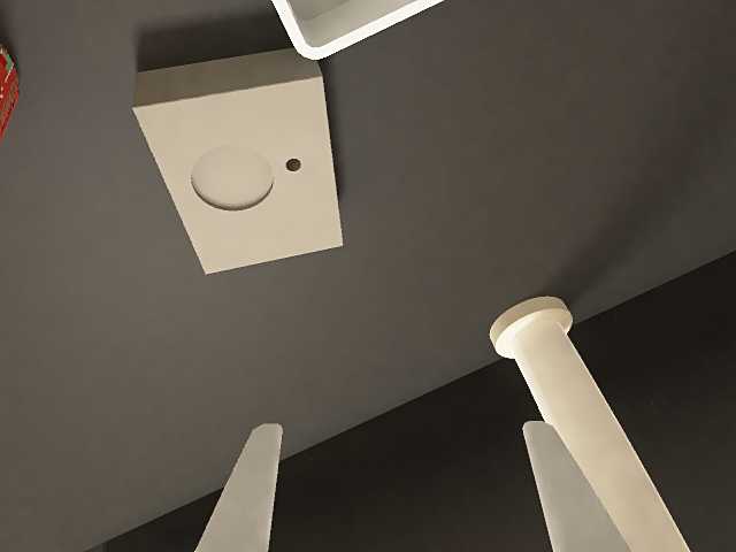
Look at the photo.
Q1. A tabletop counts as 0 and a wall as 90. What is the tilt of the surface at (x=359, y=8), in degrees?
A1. 90

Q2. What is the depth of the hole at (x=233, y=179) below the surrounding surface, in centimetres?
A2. 0.3

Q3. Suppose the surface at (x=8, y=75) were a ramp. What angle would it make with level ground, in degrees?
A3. 90

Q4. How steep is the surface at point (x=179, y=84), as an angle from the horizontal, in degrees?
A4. 90

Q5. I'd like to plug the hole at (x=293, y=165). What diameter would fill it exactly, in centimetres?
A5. 0.9

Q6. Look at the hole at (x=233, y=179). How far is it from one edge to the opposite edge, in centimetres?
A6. 4.7

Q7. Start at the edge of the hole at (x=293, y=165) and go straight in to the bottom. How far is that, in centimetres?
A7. 0.8

